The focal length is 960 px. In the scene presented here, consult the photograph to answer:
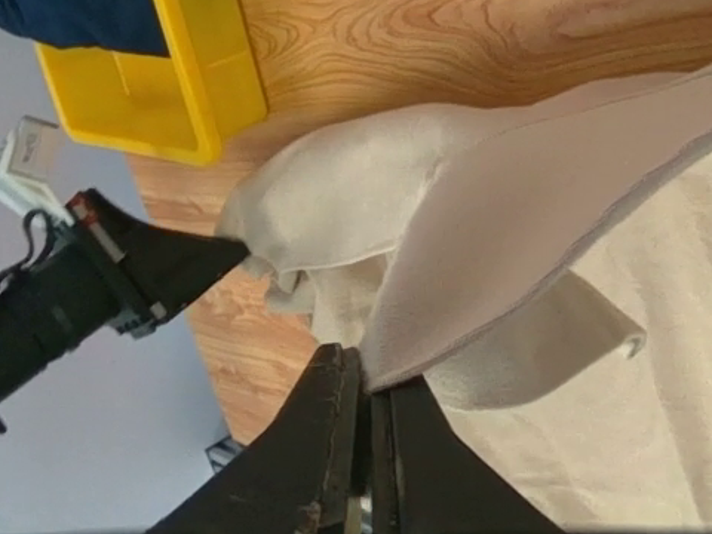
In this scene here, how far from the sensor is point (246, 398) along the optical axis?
917 millimetres

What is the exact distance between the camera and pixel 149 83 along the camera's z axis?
0.79 m

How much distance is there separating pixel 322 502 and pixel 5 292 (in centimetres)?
54.8

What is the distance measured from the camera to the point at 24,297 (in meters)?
0.59

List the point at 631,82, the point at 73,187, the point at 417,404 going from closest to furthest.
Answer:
the point at 417,404, the point at 631,82, the point at 73,187

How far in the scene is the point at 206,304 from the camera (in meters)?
0.89

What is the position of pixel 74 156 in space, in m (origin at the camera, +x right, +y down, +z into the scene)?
(-0.279, -0.110, 0.954)

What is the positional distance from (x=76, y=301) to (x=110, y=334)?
397 millimetres

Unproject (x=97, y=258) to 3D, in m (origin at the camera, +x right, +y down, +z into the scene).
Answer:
(-0.162, -0.005, 0.604)

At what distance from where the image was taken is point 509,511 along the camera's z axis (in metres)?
0.08

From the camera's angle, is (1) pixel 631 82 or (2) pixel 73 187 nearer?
(1) pixel 631 82

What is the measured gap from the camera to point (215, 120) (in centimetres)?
62.5

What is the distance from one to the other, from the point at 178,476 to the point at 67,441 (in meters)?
0.14

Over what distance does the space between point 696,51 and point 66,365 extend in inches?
29.32

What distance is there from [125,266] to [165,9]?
6.42 inches

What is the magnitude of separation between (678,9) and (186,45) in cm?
32.4

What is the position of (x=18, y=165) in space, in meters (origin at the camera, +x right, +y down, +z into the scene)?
(-0.208, -0.063, 0.591)

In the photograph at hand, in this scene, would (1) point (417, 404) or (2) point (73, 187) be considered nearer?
(1) point (417, 404)

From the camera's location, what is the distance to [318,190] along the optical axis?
0.60 meters

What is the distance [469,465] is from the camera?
9.6cm

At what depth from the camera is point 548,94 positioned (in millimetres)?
457

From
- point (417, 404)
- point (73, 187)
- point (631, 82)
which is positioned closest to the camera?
point (417, 404)
